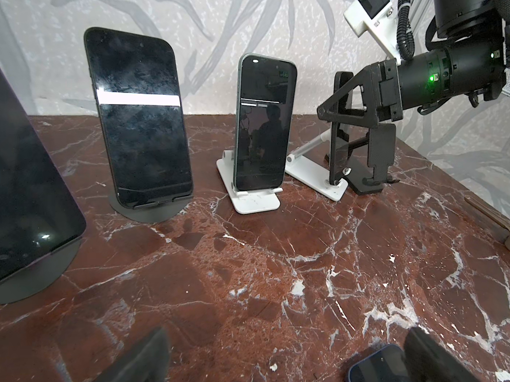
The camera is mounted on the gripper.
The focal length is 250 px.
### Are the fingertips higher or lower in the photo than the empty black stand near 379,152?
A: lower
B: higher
A: lower

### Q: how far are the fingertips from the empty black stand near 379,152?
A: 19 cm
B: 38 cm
B: 38 cm

